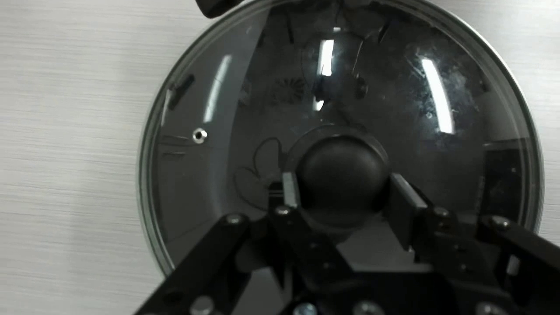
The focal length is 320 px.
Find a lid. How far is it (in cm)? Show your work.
Position in the image: (376, 69)
Edges: (141, 145), (523, 98)
Span in the image = sqrt((523 - 141)^2 + (145 - 98)^2) = 385 px
Actual span ≈ 25.5 cm
Depth = focal length * actual span / span in the image = 320 * 25.5 / 385 = 21.2 cm
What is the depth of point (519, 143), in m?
0.202
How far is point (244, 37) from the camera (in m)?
0.225
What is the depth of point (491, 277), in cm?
8.6
